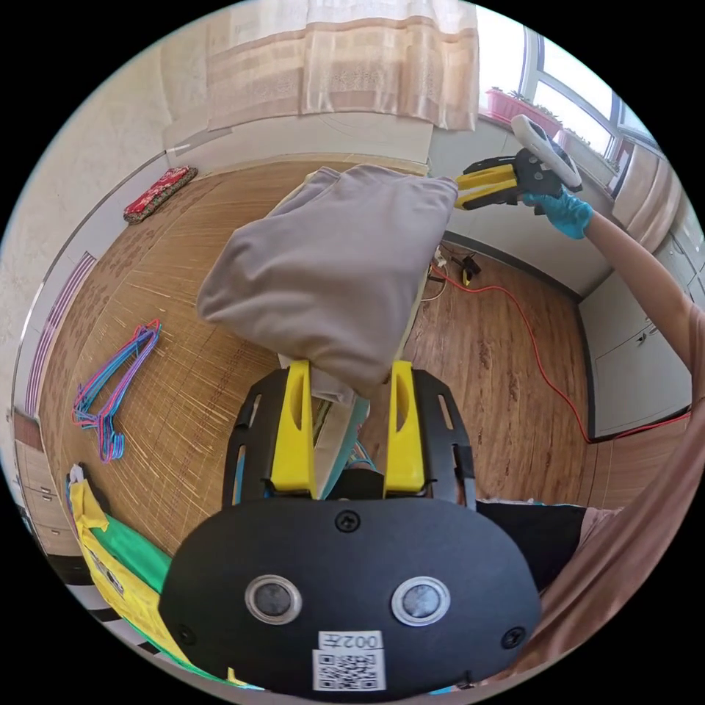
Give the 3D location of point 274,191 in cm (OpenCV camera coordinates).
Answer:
(-32.2, -65.7, 61.8)

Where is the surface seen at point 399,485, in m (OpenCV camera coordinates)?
(0.014, 0.042, 0.061)

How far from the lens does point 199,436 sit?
286 mm

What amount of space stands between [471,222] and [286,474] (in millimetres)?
1638

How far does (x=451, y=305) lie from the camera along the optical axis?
1078mm

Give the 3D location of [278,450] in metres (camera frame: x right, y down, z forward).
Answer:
(-0.029, 0.034, 0.070)

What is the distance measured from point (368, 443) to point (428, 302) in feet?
2.587

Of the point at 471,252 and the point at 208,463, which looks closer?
the point at 208,463

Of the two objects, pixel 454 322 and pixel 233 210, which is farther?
pixel 454 322

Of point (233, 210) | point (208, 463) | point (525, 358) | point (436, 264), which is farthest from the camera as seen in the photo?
point (436, 264)

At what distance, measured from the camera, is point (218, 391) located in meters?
0.321

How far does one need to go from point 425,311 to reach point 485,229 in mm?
827

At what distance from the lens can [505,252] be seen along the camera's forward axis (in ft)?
3.885

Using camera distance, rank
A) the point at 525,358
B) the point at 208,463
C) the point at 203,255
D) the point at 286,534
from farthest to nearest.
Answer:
the point at 525,358
the point at 203,255
the point at 208,463
the point at 286,534

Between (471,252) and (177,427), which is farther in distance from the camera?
(471,252)

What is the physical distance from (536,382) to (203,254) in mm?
1599

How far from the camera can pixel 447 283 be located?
114.1 centimetres

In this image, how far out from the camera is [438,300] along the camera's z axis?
3.565ft

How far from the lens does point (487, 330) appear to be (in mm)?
1024

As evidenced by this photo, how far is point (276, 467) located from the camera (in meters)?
0.065

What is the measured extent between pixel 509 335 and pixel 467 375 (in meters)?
0.422

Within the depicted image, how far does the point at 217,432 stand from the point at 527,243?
1.886 m

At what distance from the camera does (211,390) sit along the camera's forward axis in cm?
32.2
